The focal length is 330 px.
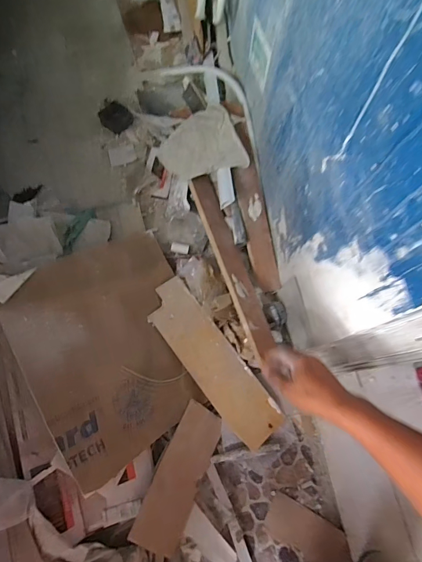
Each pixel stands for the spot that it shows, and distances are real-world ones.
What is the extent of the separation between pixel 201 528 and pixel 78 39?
4.917ft

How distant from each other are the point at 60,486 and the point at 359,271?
615 mm

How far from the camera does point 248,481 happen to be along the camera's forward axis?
2.291 feet

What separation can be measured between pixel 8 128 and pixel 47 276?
0.633 metres

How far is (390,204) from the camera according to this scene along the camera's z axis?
0.392 meters

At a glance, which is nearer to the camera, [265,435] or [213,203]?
[265,435]

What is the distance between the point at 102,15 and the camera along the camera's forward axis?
3.844 ft

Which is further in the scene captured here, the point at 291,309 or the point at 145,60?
the point at 145,60

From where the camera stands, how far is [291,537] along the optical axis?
67.7 cm

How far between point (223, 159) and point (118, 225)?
1.023ft

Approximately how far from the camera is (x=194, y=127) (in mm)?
808

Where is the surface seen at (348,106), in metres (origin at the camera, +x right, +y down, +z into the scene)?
(0.187, -0.239, 0.445)

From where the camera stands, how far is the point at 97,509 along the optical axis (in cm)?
59.4

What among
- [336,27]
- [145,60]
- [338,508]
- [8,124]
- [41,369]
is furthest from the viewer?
[145,60]

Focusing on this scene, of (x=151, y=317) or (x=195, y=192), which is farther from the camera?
(x=195, y=192)

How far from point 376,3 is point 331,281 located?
36.8 cm

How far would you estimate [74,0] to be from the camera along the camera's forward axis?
1.183m

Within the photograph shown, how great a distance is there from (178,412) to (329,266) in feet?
1.369

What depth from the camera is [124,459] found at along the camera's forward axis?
1.981 ft

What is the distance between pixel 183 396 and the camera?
2.270 feet

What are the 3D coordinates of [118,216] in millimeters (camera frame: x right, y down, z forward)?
(-236, -166, 818)

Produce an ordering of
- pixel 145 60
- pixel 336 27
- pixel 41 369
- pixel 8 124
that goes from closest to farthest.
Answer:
pixel 336 27 → pixel 41 369 → pixel 8 124 → pixel 145 60

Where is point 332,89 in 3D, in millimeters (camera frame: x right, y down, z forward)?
(178, -280, 475)
